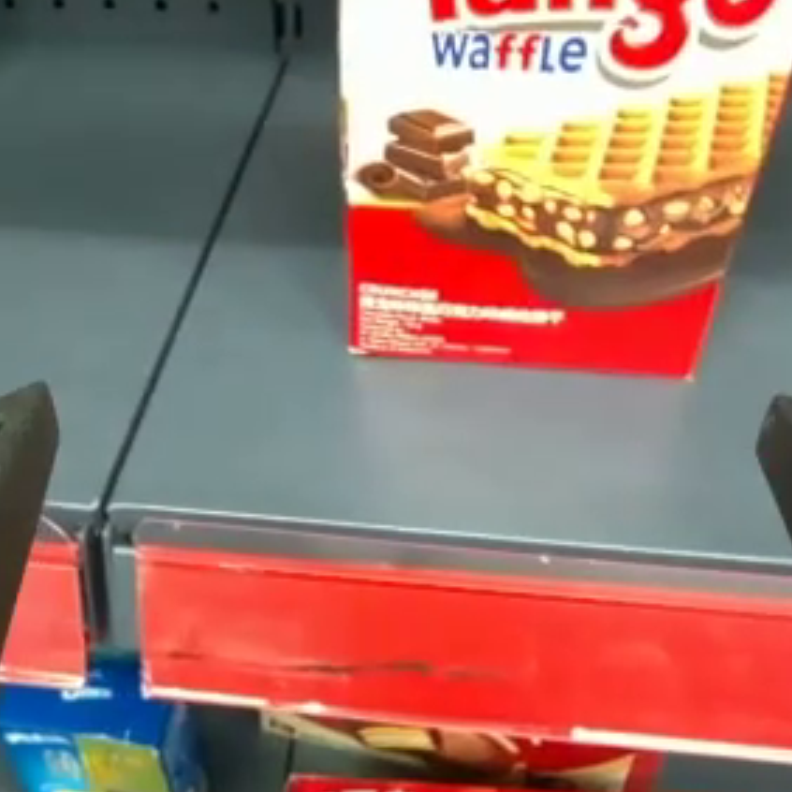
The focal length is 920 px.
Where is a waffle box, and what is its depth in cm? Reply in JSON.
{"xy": [568, 66], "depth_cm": 19.6}
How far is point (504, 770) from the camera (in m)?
0.478
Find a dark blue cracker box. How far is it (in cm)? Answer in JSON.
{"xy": [102, 742], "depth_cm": 44.8}
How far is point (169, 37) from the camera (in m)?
0.420
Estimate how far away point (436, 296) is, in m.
0.242
